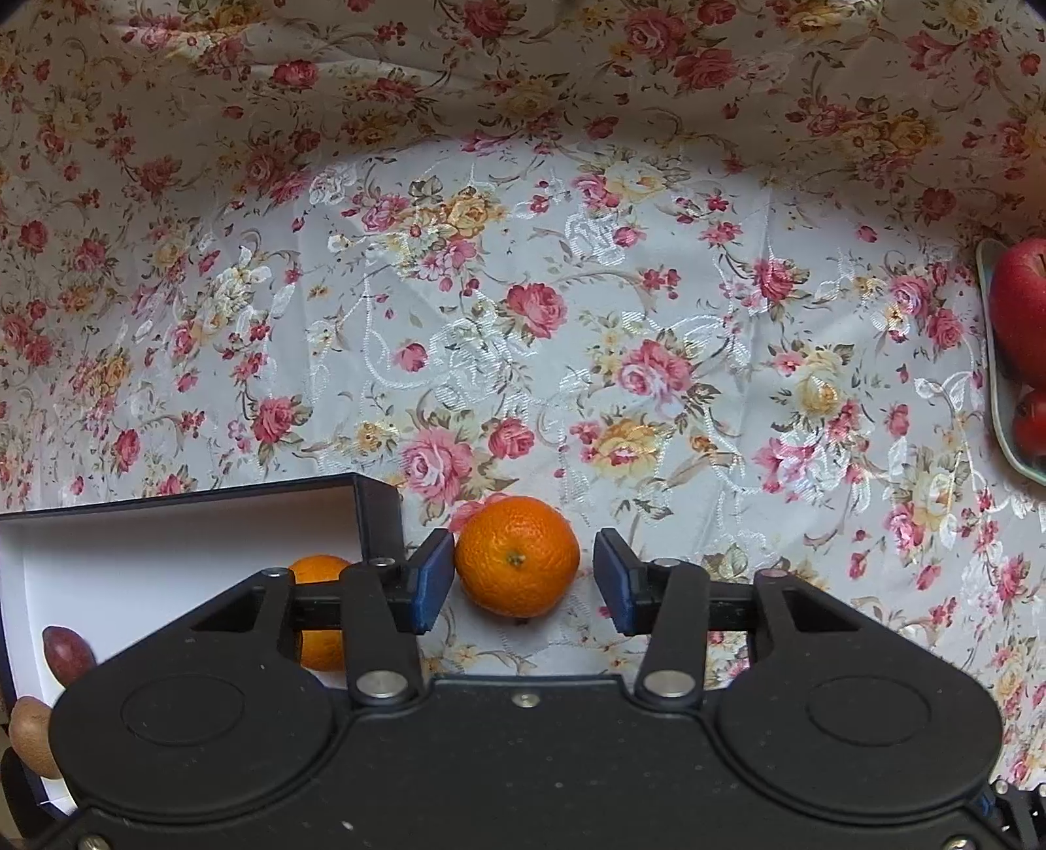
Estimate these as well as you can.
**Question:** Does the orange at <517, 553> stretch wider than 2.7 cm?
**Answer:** yes

